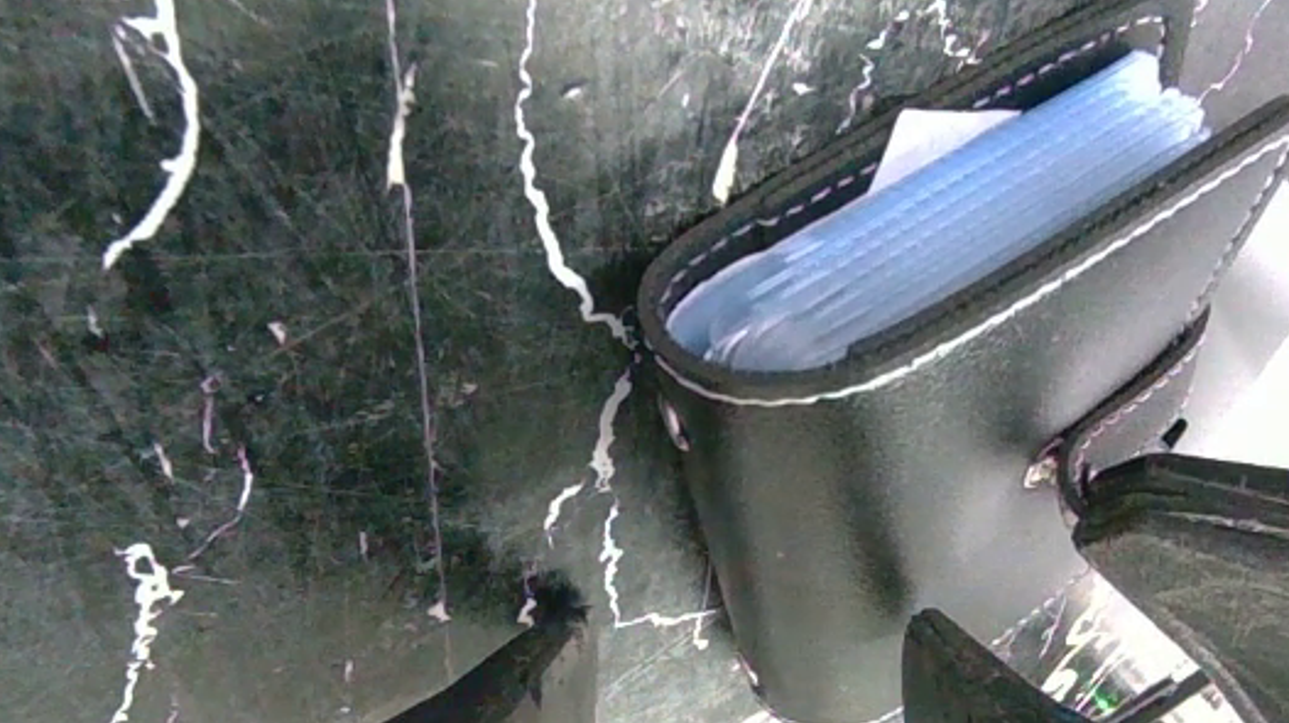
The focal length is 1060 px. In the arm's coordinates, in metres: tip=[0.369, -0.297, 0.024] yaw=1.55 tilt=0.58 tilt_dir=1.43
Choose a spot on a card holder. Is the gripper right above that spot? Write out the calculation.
Card holder: pixel (880, 464)
Where the gripper would land: (740, 623)
Offset right in the picture ≈ 0.009 m
Offset up in the picture ≈ 0.044 m
Picture right, in the arm's axes = (cos(yaw), sin(yaw)) = (cos(1.55), sin(1.55)) = (0.021, 1.000)
Picture up, in the arm's axes = (-sin(yaw), cos(yaw)) = (-1.000, 0.021)
Move = offset right × picture right + offset up × picture up = 0.009 × (0.021, 1.000) + 0.044 × (-1.000, 0.021) = (-0.044, 0.010) m
New position = tip + move = (0.369, -0.297) + (-0.044, 0.010) = (0.325, -0.287) m
Length of the move = √((-0.044)² + 0.010²) = 0.045 m
Lined up (within 0.02 m)? 0.045 ≥ 0.02, so no
